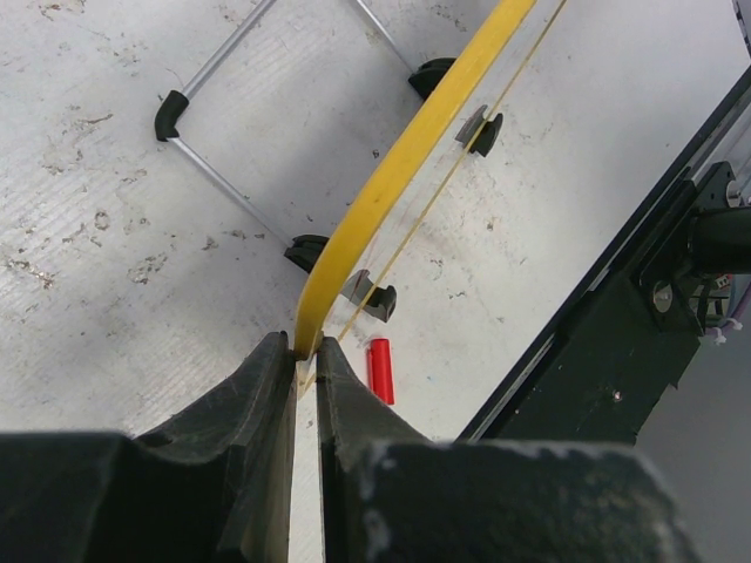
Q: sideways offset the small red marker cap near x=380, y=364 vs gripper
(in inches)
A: right by 1.6
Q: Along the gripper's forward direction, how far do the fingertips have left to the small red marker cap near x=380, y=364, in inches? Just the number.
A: 3.2
